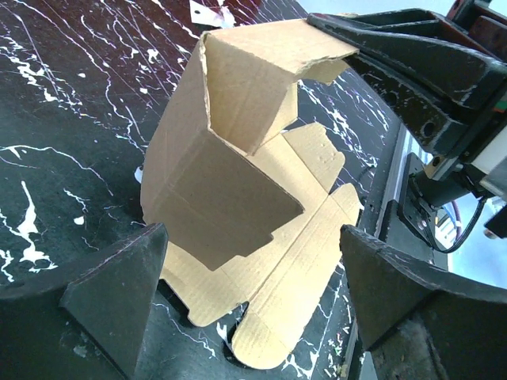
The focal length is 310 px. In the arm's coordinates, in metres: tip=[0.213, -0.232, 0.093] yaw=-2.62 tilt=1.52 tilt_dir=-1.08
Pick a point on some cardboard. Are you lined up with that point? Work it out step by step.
Cardboard: pixel (236, 188)
Spot straight below the gripper: (242, 238)
Offset right in the image ≈ -0.017 m
Offset up in the image ≈ 0.011 m
Image right, in the arm's axes = (cos(yaw), sin(yaw)) = (cos(-2.62), sin(-2.62)) = (-0.867, -0.498)
Image up, in the arm's axes = (-sin(yaw), cos(yaw)) = (0.498, -0.867)
Move = offset right × image right + offset up × image up = -0.017 × (-0.867, -0.498) + 0.011 × (0.498, -0.867) = (0.020, -0.001) m
Goal = tip + move = (0.213, -0.232) + (0.020, -0.001) = (0.233, -0.233) m
Length of the move = √(0.020² + (-0.001)²) = 0.02002 m
Lined up (within 0.02 m)? 0.02002 ≥ 0.02, so no
